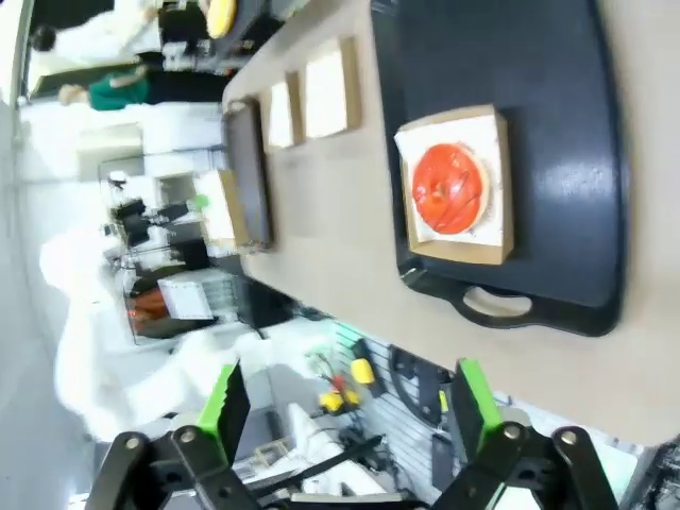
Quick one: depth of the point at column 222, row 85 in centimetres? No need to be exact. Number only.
273

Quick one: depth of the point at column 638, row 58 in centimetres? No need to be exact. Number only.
20

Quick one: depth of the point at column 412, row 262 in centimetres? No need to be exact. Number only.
48

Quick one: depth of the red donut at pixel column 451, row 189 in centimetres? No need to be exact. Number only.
37

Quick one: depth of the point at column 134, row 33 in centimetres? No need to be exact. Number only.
172

